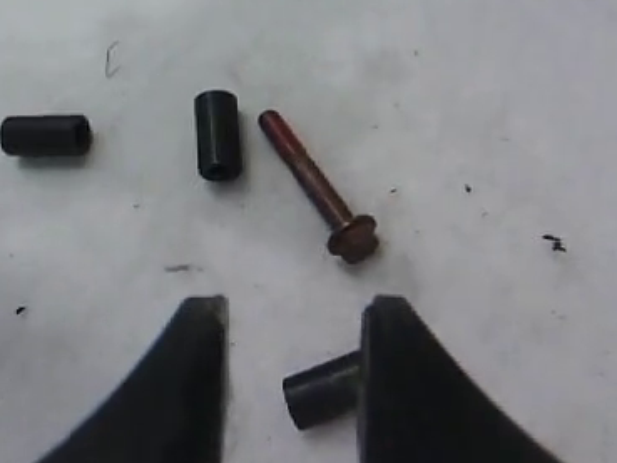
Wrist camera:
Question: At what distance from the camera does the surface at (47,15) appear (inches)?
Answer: Measured from the camera, the surface at (47,15) is 15 inches away.

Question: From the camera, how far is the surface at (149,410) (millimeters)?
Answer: The estimated depth of the surface at (149,410) from the camera is 86 millimeters.

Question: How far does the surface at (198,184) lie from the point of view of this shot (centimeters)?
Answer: In camera coordinates, the surface at (198,184) has a depth of 33 centimeters.

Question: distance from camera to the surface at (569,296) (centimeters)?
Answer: The depth of the surface at (569,296) is 29 centimeters.

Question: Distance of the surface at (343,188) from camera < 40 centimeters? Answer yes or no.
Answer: Yes

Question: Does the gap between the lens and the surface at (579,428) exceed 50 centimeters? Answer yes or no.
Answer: No

